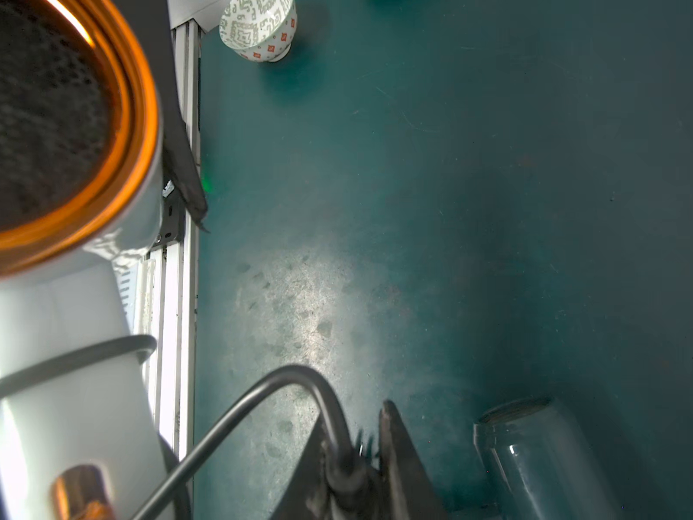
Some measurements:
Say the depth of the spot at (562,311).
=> 26.4 centimeters.
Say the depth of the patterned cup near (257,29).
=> 46.8 centimeters.
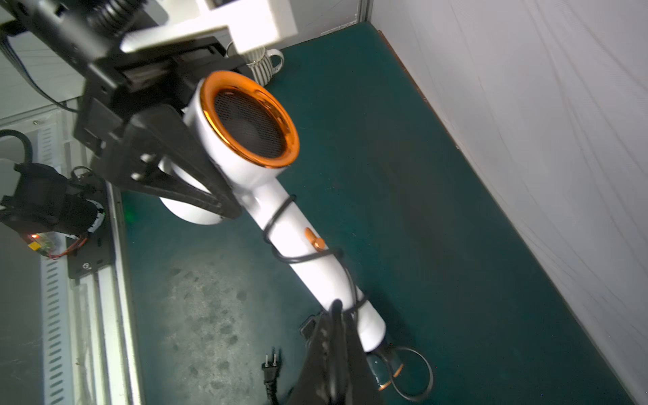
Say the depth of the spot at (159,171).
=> 14.4 centimeters.
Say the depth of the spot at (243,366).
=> 38.2 centimeters.
